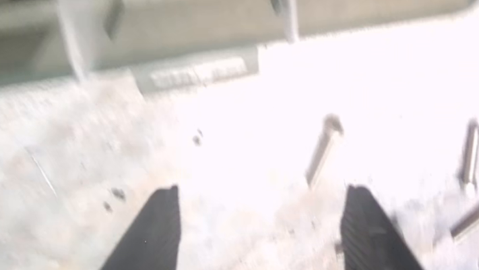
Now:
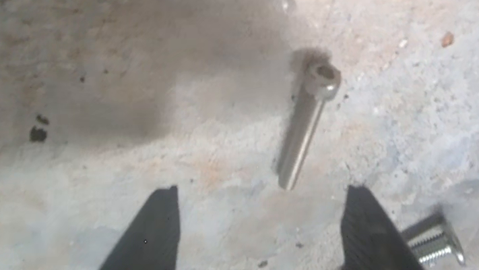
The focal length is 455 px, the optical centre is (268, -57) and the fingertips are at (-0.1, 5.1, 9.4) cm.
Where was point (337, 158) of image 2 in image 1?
[338, 178]
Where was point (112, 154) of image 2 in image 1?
[227, 157]
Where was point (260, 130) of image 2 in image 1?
[300, 155]
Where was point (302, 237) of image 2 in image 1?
[315, 220]
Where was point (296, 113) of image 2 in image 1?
[319, 146]
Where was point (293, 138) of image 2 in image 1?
[316, 160]
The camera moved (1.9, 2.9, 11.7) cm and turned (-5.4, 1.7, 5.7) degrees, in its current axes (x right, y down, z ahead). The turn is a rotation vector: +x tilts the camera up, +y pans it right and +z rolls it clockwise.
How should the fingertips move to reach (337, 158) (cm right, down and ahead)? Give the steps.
Same point in image 1: (338, 178)
Lens distortion: small, but non-square pixels can throw off triangulation
Estimated depth: about 12.2 cm
Right of the camera: about 1.9 cm
Down from the camera: about 5.4 cm
Offset = (right, down, depth) - fingertips = (1.9, 5.4, 12.2) - (-0.1, 5.1, 9.4) = (2.0, 0.3, 2.8) cm
Between the fingers? no
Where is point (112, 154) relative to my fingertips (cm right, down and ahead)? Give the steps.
Same point in image 1: (227, 157)
Lens distortion: small
Without the rotation = (227, 157) rotated by (5.4, -1.7, -5.7) degrees = (234, 111)
Disparity in x = 234 - 112 = 122 px
Pixels from centre = 234 - 268 = -34 px
Depth = (focal length * move right - pixels from centre * move ahead) / disparity = (455 * 1.9 - (-34) * 11.7) / 122 = (864.5 - (-397.8)) / 122 = 1262.3 / 122 = 10.3 cm
Right of the camera: about -3.5 cm
Down from the camera: about 4.4 cm
Offset = (right, down, depth) - fingertips = (-3.5, 4.4, 10.3) - (-0.1, 5.1, 9.4) = (-3.4, -0.7, 0.9) cm
Between the fingers? maybe
